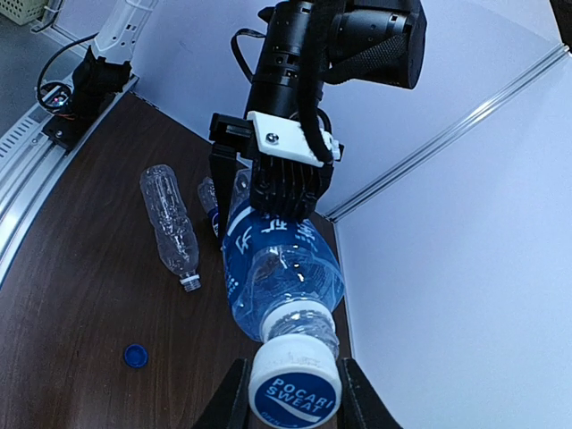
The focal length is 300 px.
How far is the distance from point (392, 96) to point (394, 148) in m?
0.171

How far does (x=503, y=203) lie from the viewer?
585mm

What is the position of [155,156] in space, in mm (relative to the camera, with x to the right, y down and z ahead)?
(-271, -112, 560)

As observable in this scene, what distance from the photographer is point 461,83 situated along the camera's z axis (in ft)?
2.182

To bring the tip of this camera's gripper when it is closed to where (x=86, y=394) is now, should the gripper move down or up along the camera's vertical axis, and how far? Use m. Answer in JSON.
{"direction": "down", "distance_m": 0.167}

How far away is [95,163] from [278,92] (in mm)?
405

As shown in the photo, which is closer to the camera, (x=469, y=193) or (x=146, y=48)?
(x=146, y=48)

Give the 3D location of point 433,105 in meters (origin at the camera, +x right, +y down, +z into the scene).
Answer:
(0.386, -0.287, 0.719)

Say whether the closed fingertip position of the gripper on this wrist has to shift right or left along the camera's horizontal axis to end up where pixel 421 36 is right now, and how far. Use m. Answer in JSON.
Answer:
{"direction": "right", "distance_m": 0.092}

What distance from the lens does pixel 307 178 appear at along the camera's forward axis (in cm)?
16.0

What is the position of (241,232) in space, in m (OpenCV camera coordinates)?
(-0.025, 0.011, 0.157)

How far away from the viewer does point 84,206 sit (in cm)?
39.6

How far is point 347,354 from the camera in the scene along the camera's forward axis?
66.7 cm

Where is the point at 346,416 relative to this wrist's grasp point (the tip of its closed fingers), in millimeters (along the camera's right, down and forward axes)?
(15, 8, -15)

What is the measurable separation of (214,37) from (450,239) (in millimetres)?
708

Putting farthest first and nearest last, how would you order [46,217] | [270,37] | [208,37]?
[208,37] > [46,217] > [270,37]

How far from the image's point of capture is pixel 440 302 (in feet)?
1.981

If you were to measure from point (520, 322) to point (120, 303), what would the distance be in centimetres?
69.8

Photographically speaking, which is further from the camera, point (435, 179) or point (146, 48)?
point (435, 179)

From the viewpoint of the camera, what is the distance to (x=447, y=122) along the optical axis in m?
0.757

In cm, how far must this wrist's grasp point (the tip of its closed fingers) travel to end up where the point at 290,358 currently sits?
1.3

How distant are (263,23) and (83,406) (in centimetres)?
72.1

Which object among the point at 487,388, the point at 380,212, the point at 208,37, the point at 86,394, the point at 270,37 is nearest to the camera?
the point at 270,37

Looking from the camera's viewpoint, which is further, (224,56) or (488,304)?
(224,56)

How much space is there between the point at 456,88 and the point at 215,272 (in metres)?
0.737

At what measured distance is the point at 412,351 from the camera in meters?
0.591

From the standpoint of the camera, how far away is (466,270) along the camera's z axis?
0.590 metres
